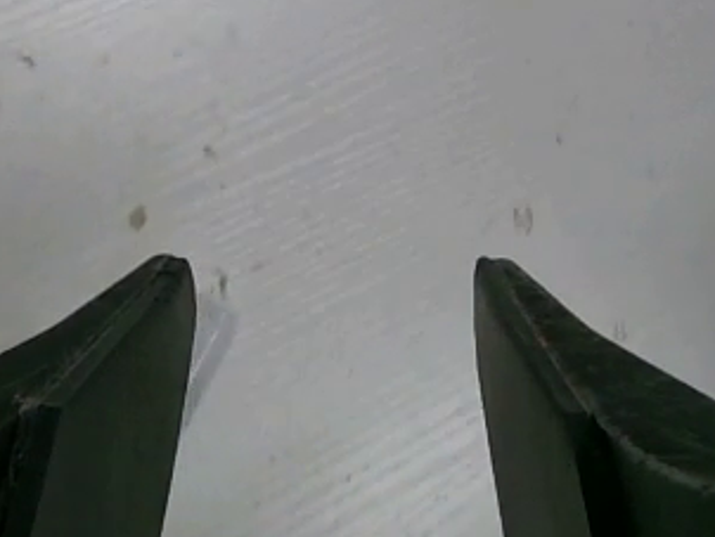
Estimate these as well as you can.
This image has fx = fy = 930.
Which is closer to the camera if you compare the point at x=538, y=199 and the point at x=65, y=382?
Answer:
the point at x=65, y=382
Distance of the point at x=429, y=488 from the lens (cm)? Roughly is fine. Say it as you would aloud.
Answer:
twenty-six centimetres
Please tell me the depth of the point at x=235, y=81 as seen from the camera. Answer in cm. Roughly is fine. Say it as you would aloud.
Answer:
twenty-four centimetres
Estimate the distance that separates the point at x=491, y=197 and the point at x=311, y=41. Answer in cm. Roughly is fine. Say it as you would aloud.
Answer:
seven centimetres
